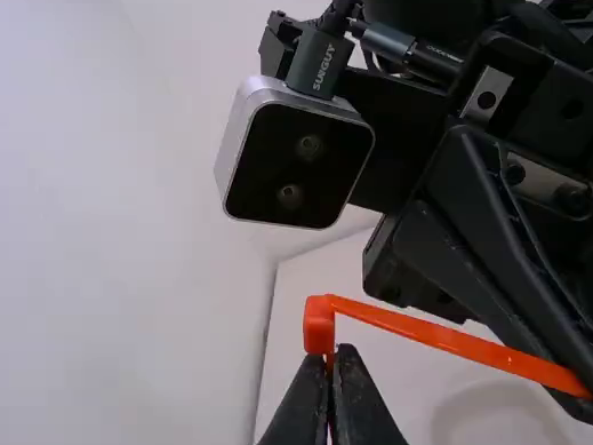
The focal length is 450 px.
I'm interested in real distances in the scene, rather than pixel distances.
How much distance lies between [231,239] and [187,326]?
0.910 ft

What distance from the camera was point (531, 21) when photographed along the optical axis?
7.44 inches

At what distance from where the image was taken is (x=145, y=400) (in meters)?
0.525

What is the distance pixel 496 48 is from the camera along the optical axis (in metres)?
0.131

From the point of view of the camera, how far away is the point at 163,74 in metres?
0.875

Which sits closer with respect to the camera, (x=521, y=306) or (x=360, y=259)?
(x=521, y=306)

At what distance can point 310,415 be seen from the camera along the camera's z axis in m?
0.066

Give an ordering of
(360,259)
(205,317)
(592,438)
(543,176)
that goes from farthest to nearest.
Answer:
(360,259), (205,317), (592,438), (543,176)

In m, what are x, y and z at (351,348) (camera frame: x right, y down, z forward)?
(0.011, 0.025, 0.090)

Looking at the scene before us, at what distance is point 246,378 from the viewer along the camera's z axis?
2.464ft

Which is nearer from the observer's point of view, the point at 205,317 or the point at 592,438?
the point at 592,438

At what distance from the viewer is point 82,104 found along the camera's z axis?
63.6 centimetres

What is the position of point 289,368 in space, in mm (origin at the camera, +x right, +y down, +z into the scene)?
(-10, 242, 748)

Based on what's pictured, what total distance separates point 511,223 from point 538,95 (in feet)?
0.170

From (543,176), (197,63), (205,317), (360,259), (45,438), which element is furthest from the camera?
(360,259)

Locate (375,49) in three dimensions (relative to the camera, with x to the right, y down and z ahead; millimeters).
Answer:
(32, -69, 174)

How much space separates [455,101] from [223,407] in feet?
2.021

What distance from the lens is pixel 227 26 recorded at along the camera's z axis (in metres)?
0.826

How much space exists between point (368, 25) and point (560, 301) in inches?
5.01

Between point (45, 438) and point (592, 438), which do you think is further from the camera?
point (592, 438)

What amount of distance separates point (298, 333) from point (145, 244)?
1.067 feet

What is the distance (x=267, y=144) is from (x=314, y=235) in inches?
36.00

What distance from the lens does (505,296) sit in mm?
104
